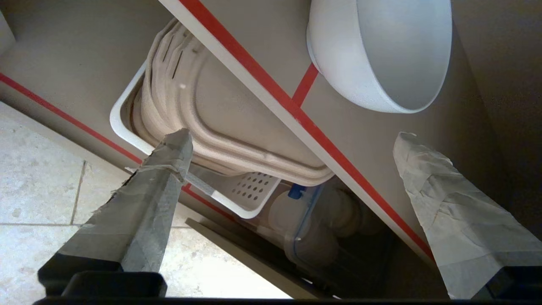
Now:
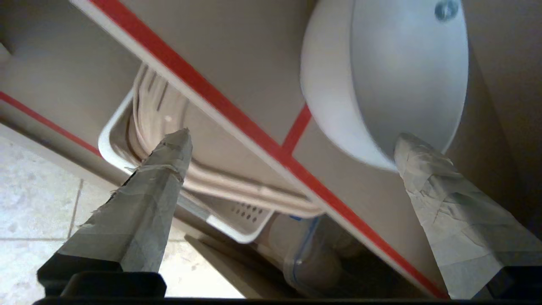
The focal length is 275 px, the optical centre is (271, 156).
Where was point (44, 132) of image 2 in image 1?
[48, 116]
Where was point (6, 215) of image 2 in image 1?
[10, 200]
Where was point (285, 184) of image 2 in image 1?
[289, 151]
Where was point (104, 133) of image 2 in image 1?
[116, 107]
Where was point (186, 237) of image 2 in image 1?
[187, 221]
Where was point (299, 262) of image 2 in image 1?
[298, 238]
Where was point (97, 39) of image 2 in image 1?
[99, 26]
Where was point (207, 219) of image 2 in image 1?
[212, 194]
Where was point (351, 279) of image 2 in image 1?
[348, 257]
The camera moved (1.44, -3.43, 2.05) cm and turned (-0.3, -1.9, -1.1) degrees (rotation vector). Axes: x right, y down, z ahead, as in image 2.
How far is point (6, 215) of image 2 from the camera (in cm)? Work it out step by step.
Match in image 1: (10, 200)
Lens distortion: small
With the camera's turn undone = (10, 200) rotated by (0.3, 1.9, 1.1) degrees = (26, 192)
Parallax in y = 192 - 215 = -23 px
Pixels from centre = 192 - 156 = 36 px
Depth = (focal length * move down - pixels from centre * move ahead) / parallax = (275 * (-3.43) - 36 * 2.05) / (-23) = (-943.25 - 73.8) / (-23) = -1017.05 / (-23) = 44.2 cm
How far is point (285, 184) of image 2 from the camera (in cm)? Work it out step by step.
Match in image 1: (289, 151)
Lens distortion: small
With the camera's turn undone = (289, 151) rotated by (0.3, 1.9, 1.1) degrees = (298, 150)
Parallax in y = 150 - 184 = -34 px
Pixels from centre = 150 - 156 = -6 px
Depth = (focal length * move down - pixels from centre * move ahead) / parallax = (275 * (-3.43) - (-6) * 2.05) / (-34) = (-943.25 - (-12.3)) / (-34) = -930.95 / (-34) = 27.4 cm
